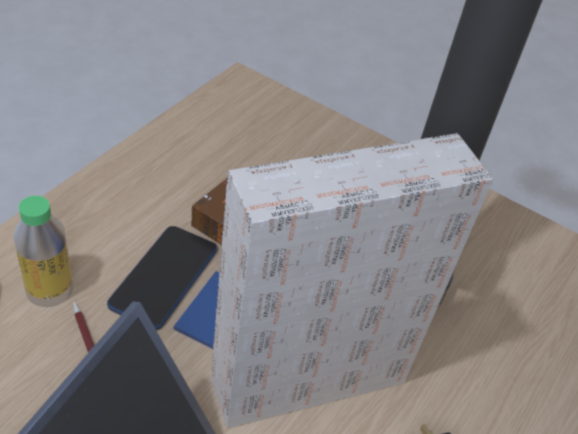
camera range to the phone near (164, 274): 0.847 m
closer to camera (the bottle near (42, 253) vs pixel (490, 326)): the bottle near (42, 253)
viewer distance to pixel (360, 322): 0.671 m
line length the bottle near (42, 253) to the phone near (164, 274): 0.152 m
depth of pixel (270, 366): 0.672 m
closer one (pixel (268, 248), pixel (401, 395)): pixel (268, 248)
